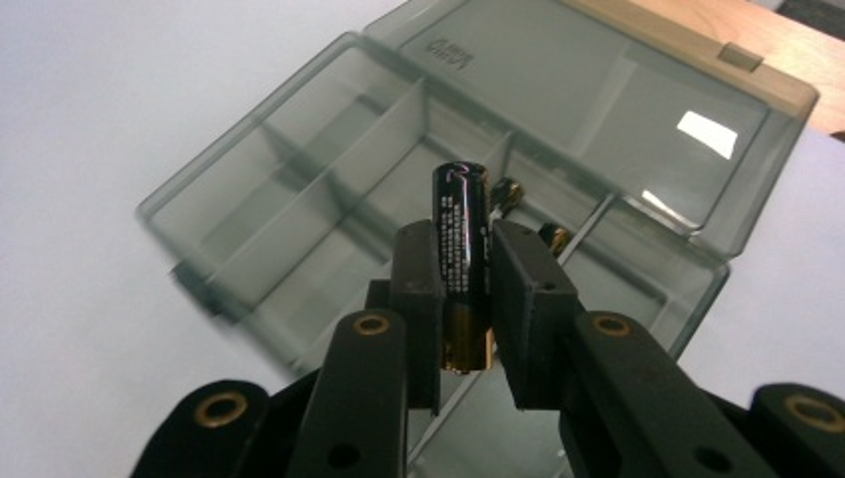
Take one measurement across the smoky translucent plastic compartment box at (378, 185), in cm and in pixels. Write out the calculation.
Actual size: about 29.0 cm
Endpoints: (151, 195), (780, 168)
Size in pixels = sqrt((780 - 151)^2 + (195 - 168)^2) = 630 px
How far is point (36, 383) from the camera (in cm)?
19.1
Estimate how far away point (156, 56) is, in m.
0.265
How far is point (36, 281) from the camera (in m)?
0.210
